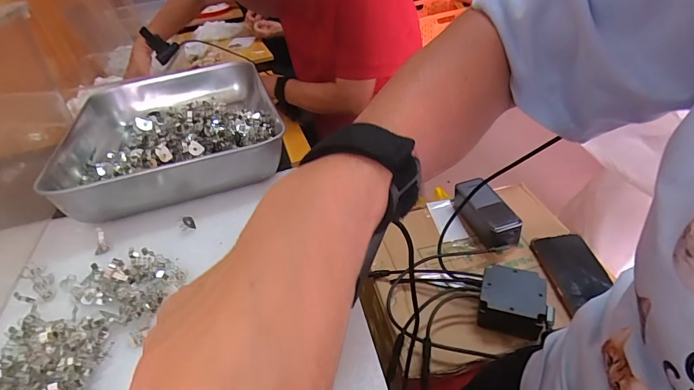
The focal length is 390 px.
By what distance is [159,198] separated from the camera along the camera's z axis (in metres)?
0.32

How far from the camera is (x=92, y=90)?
3.168 feet

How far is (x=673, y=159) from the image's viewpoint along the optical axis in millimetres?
195

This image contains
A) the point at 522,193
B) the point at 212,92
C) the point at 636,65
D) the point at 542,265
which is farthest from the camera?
the point at 522,193

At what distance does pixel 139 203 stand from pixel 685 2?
370 millimetres

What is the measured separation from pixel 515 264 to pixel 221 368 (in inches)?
22.51

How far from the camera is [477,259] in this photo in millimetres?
609

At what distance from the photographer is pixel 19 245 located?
315 mm

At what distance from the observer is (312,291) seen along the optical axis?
0.469 feet

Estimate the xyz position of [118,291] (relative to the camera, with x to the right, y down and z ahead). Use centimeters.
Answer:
(-15.3, 6.4, 25.9)

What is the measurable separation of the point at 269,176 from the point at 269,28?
1.43 metres

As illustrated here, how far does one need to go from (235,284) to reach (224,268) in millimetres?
16

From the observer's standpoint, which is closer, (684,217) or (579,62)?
(684,217)

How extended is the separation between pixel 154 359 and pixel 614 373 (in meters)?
0.26

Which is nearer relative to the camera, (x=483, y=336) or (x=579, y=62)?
(x=579, y=62)

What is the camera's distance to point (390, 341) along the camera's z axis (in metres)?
0.52

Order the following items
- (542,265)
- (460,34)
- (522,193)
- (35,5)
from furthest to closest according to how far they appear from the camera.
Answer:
(35,5) → (522,193) → (542,265) → (460,34)

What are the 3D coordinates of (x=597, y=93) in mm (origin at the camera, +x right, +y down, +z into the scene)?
(153, -62, 237)

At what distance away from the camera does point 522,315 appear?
0.48 meters

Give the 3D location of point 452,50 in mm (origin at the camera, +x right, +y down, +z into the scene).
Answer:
(67, -92, 248)

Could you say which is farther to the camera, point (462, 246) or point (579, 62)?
point (462, 246)

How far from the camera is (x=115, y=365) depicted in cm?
22.2

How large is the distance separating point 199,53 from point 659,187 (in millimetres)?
1508
